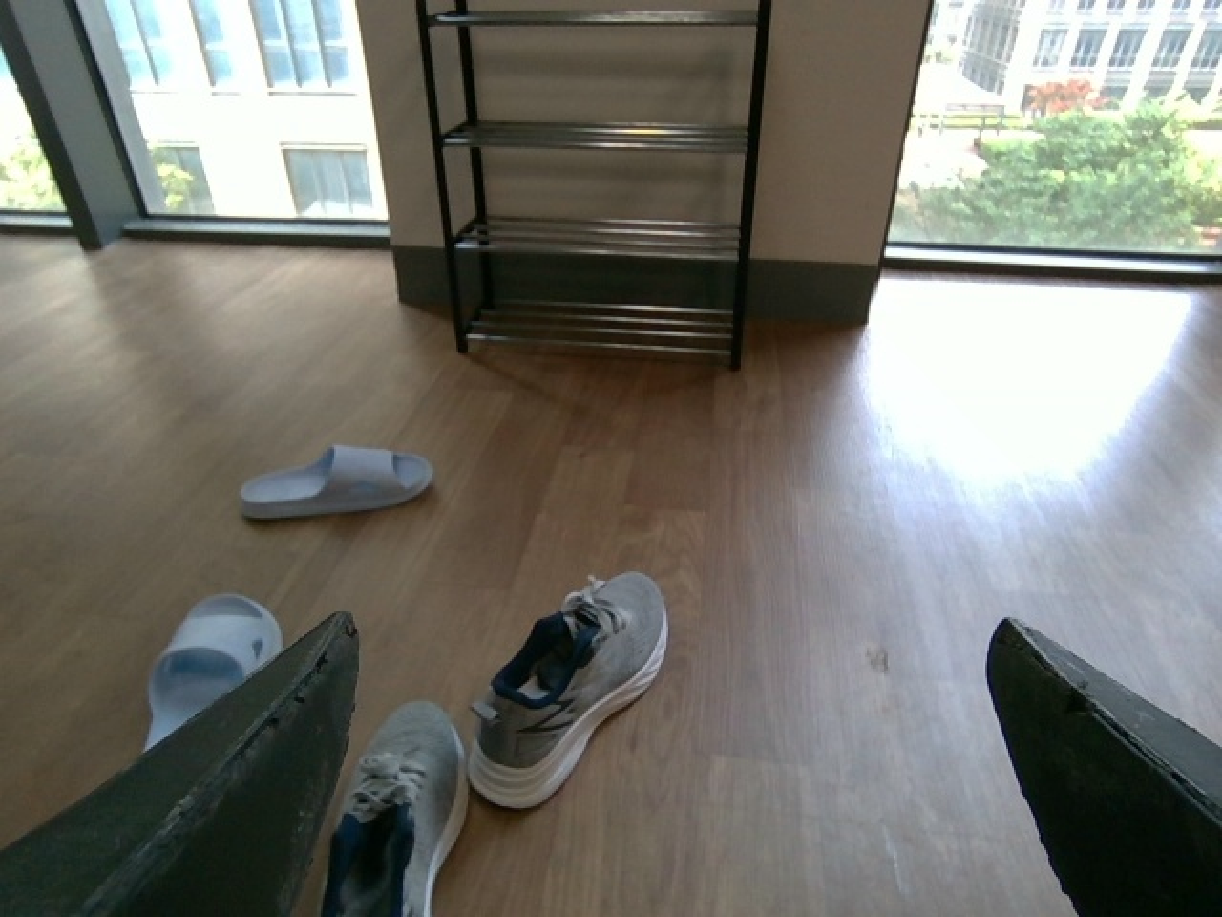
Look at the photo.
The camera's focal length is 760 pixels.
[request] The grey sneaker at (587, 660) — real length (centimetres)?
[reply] 25.0 cm
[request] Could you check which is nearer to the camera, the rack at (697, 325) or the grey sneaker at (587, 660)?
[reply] the grey sneaker
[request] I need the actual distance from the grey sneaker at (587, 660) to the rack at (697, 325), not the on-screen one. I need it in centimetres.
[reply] 95.3 cm
